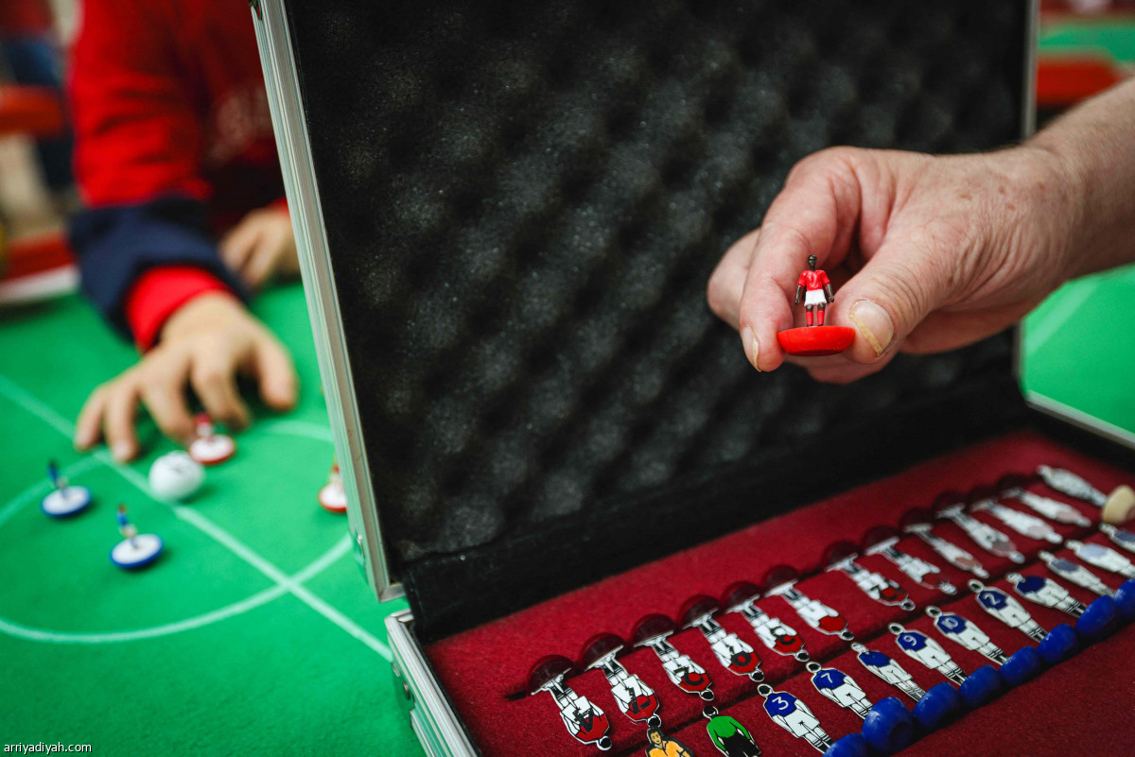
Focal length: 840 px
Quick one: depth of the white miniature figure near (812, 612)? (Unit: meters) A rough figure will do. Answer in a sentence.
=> Seen from the camera, the white miniature figure near (812, 612) lies at a depth of 0.30 meters.
